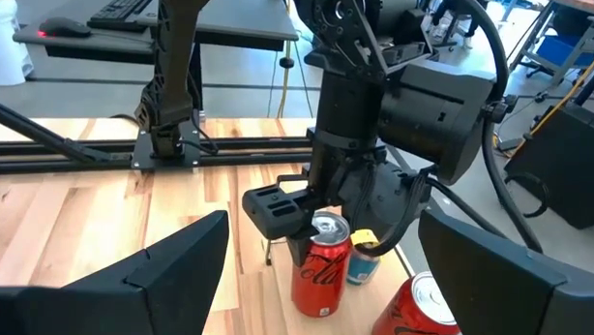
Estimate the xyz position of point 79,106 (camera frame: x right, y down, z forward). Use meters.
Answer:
(-1.537, -0.428, 2.194)

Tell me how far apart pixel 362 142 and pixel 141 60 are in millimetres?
902

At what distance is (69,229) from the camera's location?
1.611 ft

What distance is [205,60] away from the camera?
3.09 meters

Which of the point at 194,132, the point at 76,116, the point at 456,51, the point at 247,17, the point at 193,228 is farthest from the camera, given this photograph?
the point at 456,51

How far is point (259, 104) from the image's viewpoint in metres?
2.58

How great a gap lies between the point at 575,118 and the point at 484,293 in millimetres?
2363

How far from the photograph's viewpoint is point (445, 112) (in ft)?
0.66

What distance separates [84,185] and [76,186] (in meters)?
0.01

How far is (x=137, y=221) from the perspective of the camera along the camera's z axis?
0.52 m

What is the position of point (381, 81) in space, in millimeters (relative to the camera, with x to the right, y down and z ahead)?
(58, -58, 212)

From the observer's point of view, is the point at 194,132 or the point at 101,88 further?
the point at 101,88

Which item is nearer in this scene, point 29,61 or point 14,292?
point 14,292

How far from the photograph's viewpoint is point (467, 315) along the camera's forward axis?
82mm

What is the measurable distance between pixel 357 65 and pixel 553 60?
4.33 m

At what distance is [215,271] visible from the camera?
9.3 cm

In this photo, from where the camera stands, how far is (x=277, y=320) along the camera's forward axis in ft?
1.41

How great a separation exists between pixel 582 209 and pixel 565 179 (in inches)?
7.84

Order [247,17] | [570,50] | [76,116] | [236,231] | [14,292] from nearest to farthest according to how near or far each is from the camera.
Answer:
[14,292] < [236,231] < [247,17] < [76,116] < [570,50]

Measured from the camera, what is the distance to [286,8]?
1160mm

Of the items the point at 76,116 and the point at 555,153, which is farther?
the point at 76,116

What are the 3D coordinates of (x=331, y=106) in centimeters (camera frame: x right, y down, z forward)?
(2.7, -4.9, 24.9)

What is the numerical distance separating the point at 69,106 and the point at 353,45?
258.6 centimetres
